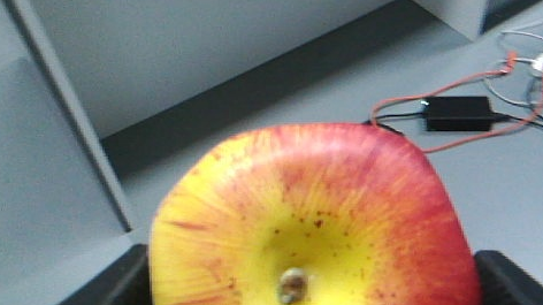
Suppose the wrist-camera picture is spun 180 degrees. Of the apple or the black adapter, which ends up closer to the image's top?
The apple.

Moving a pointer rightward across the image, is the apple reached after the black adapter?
No.

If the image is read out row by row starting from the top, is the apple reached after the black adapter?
Yes.

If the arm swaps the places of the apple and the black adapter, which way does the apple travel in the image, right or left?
Right.

